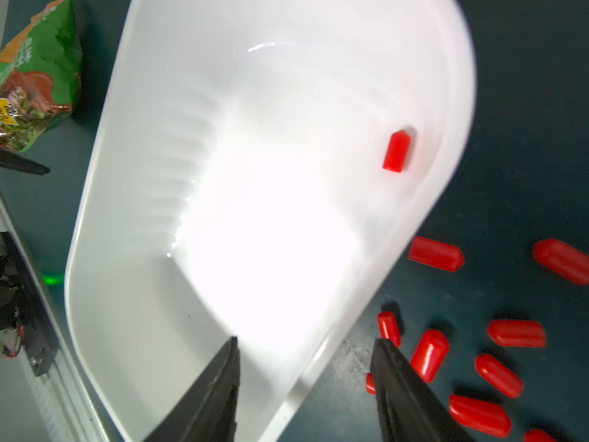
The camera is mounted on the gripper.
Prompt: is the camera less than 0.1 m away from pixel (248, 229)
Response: no

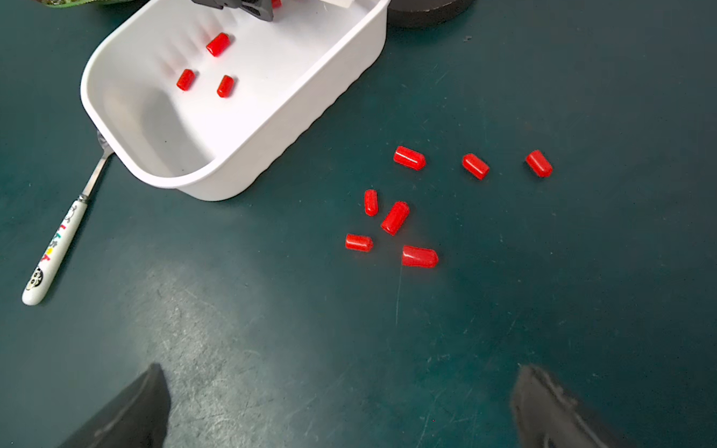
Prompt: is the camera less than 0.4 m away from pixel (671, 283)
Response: yes

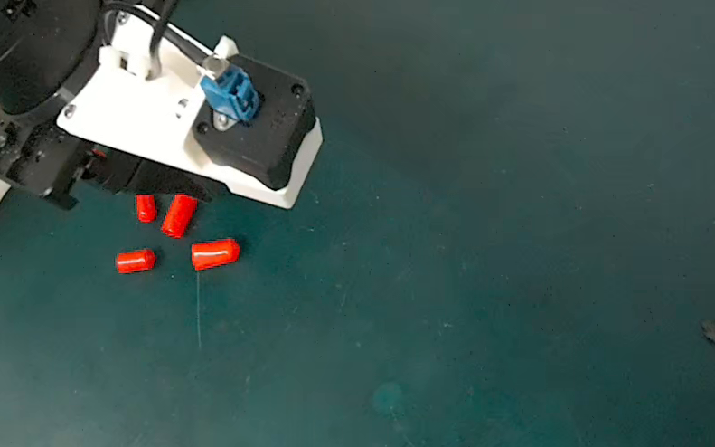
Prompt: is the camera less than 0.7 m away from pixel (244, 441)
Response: yes

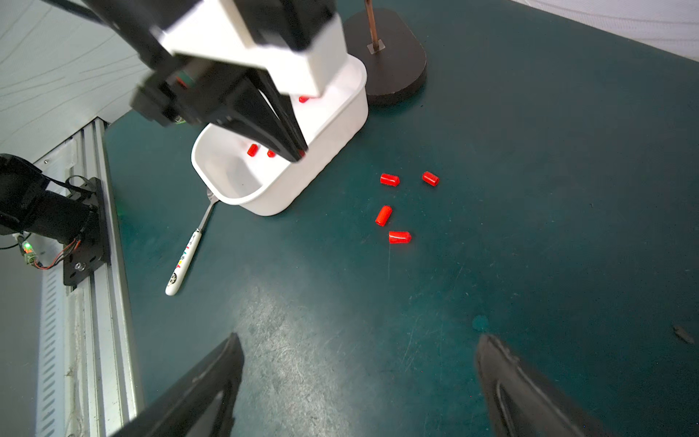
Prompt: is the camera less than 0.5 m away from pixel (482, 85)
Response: yes

